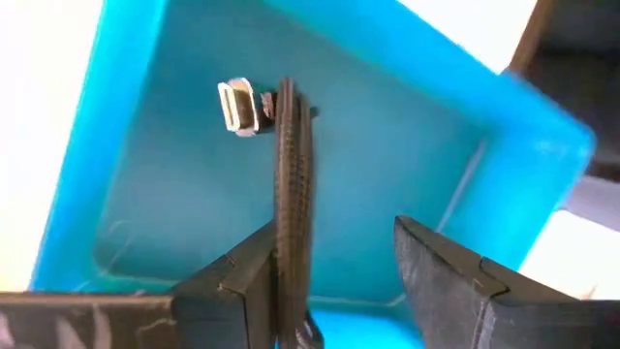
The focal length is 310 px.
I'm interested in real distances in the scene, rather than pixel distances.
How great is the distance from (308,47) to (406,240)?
0.434 ft

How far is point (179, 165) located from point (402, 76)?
0.145m

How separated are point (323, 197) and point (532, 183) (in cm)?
13.8

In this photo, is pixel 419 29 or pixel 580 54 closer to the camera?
pixel 419 29

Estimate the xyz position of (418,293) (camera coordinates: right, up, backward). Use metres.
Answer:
(0.028, -0.030, -0.081)

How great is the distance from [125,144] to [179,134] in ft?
0.087

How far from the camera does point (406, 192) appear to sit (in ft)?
0.780

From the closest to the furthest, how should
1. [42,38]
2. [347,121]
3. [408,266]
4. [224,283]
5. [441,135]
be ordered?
[224,283], [408,266], [42,38], [347,121], [441,135]

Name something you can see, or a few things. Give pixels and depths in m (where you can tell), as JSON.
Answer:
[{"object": "silver plug", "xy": [237, 105]}, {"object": "black USB cable", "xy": [292, 166]}, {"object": "blue bin", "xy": [136, 194], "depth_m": 0.168}]

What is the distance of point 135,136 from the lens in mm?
158

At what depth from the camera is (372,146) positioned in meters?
0.216

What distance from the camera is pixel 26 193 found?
0.153 m

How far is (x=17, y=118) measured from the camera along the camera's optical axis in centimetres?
14.2

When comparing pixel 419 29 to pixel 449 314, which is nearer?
pixel 449 314

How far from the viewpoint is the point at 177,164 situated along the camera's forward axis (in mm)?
172

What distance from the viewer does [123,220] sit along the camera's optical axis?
16.9 cm

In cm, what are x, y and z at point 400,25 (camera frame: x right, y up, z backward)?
(4.1, 7.0, -14.3)

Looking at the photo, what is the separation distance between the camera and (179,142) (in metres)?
0.168
